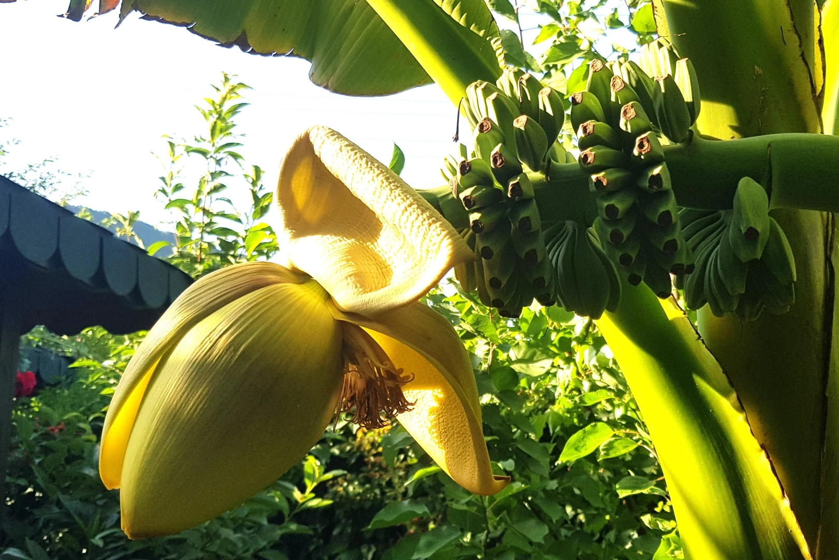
What does the green banana bunch at pixel (740, 257) measure across? Round it. Reply in plain English.
Answer:
About 9 cm across.
Judging by the image, how wide do you think the banana flower at pixel (297, 352) is? Round it. Reply in plain English.
Answer:
Around 25 cm across.
What's the span of the sunlit yellow petal at pixel (231, 407) along its longest direction? Round it. Reply in plain English.
Answer:
Maybe 23 cm.
With the gripper opened to 6.8 cm, will the sunlit yellow petal at pixel (231, 407) fit between the fingers? (Y/N)
Answer:
N
